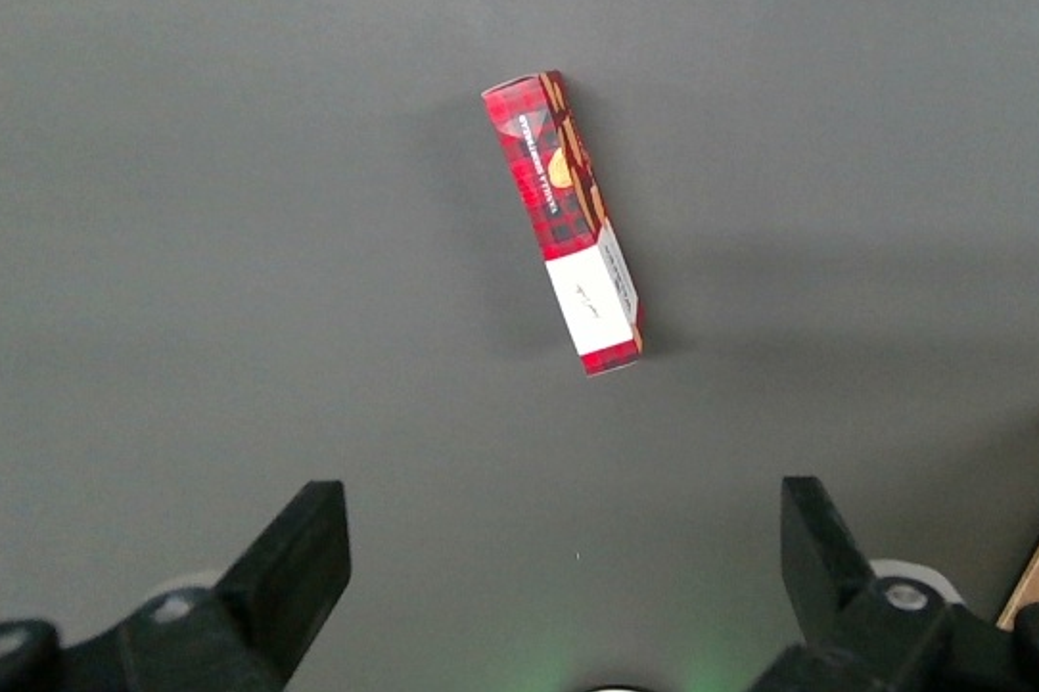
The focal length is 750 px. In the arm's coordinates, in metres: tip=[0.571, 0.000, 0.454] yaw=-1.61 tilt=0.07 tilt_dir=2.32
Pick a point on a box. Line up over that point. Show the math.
Box: pixel (566, 225)
Where the gripper would land: (621, 190)
Offset right in the image ≈ -0.034 m
Offset up in the image ≈ -0.009 m
Image right, in the arm's axes = (cos(yaw), sin(yaw)) = (cos(-1.61), sin(-1.61)) = (-0.039, -0.999)
Image up, in the arm's axes = (-sin(yaw), cos(yaw)) = (0.999, -0.039)
Move = offset right × image right + offset up × image up = -0.034 × (-0.039, -0.999) + (-0.009) × (0.999, -0.039) = (-0.008, 0.034) m
New position = tip + move = (0.571, 0.000) + (-0.008, 0.034) = (0.563, 0.034) m
Length of the move = √((-0.008)² + 0.034²) = 0.035 m
Lined up before moving (within 0.02 m)? 0.035 ≥ 0.02, so no
